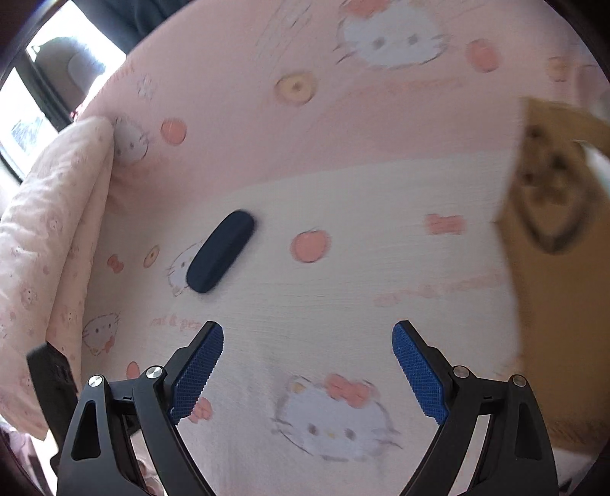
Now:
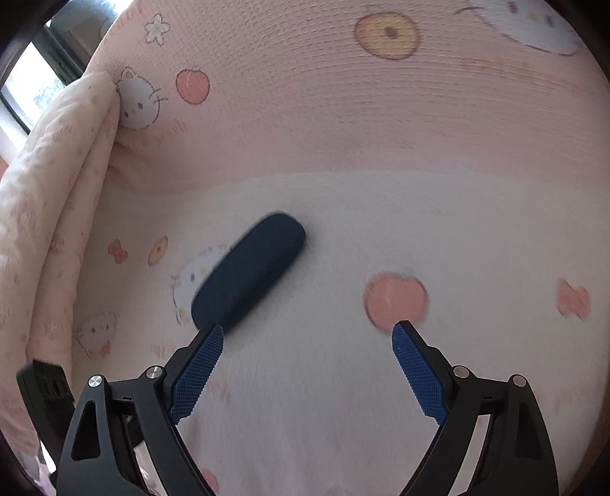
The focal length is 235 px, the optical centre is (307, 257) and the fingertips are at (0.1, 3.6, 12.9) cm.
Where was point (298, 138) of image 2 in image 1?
[247, 164]
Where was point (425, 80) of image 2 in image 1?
[323, 112]
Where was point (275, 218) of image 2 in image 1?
[234, 214]
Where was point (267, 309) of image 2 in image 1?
[234, 268]
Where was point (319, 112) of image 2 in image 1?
[259, 145]
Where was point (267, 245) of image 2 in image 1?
[232, 228]
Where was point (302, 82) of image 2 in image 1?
[247, 127]
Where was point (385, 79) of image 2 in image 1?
[297, 118]
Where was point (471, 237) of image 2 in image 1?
[357, 202]
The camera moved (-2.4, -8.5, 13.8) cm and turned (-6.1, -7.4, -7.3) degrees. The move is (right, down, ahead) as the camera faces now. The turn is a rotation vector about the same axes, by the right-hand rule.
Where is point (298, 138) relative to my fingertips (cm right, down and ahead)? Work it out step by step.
Same point in image 1: (247, 164)
Lens distortion: small
Corrected for the turn = (247, 164) rotated by (6.1, 7.4, 7.3) degrees = (290, 131)
Shift in x = 290 - 298 = -8 px, too small to triangulate
Depth by eye: about 27.7 cm
Right of the camera: about -1.2 cm
Down from the camera: about -15.5 cm
From the fingertips = (right, down, depth) - fingertips = (-1.2, -15.5, 27.7) - (0.1, 3.6, 12.9) = (-1.3, -19.1, 14.8) cm
Would closing now pinch that exact spot? no
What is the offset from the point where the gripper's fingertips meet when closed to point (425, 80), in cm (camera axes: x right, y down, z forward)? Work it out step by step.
Same point in image 1: (323, 112)
Lens distortion: too large to triangulate
Depth by eye: about 16.8 cm
Right of the camera: about 12.3 cm
Down from the camera: about -18.4 cm
From the fingertips = (right, down, depth) - fingertips = (12.3, -18.4, 16.8) - (0.1, 3.6, 12.9) = (12.2, -22.0, 3.9) cm
Would closing now pinch that exact spot? no
